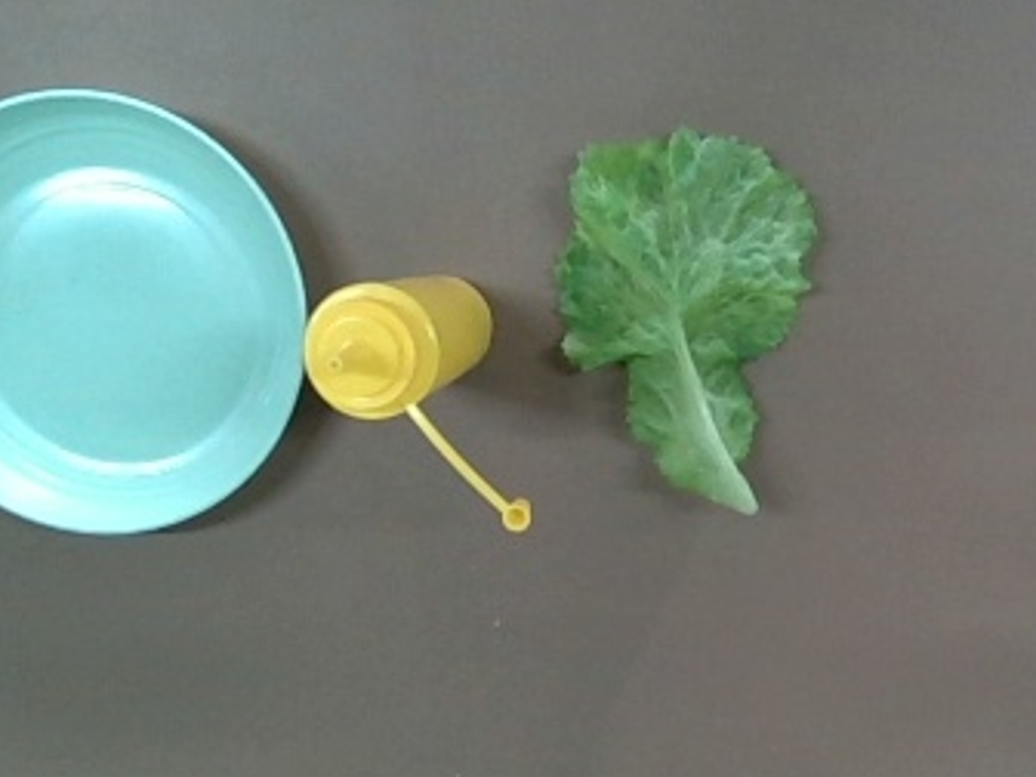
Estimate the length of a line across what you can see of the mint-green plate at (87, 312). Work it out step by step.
Physical size ≈ 19.8 cm
Opposite edges: (87, 90), (87, 531)
Apparent size = 531 - 90 = 441 px
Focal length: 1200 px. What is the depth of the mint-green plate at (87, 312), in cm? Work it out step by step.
Distance from the camera = focal length × physical size / apparent size = 1200 × 19.8 / 441 = 53.9 cm
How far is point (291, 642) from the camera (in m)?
0.581
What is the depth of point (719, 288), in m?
0.528
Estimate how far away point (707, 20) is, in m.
0.529
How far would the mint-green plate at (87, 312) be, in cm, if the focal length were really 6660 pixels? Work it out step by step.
Distance from the camera = focal length × physical size / apparent size = 6660 × 19.8 / 441 = 299.0 cm
